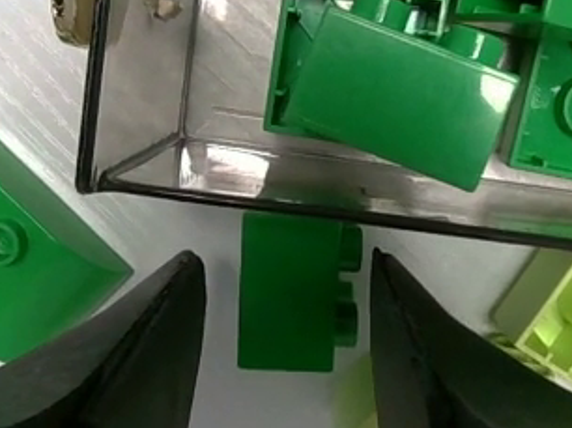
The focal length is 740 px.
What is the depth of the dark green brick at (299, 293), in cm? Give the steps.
Physical span ≈ 2.4 cm
Endpoints: (240, 290), (354, 296)
Span in pixels = √((354 − 240)² + (296 − 290)²) = 114 px
Depth = focal length × physical span / span in pixels = 740 × 2.4 / 114 = 15.6 cm
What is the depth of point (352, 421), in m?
0.18
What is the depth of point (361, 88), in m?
0.11
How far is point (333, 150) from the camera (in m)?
0.17
